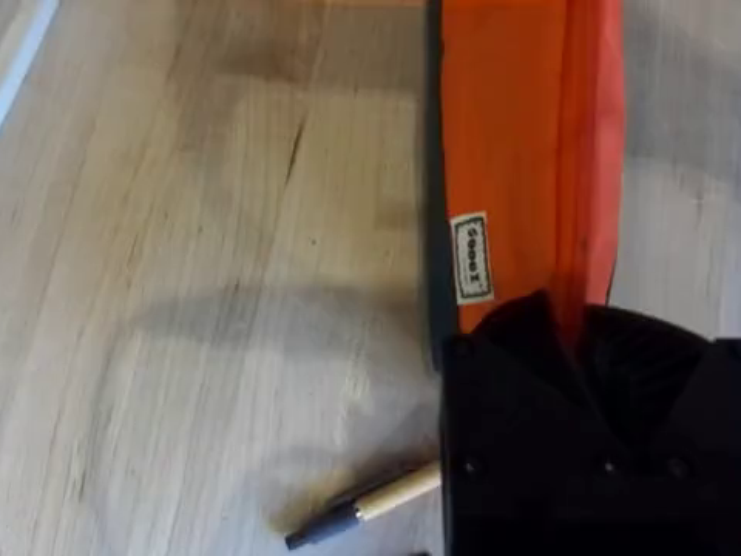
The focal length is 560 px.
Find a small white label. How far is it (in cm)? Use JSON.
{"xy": [470, 257], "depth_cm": 23.0}
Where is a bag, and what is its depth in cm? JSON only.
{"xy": [517, 139], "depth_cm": 21.4}
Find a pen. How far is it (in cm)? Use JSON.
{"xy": [363, 507], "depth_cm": 24.4}
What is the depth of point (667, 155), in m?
0.30
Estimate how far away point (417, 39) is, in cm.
29.4
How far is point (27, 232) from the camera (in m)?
0.25
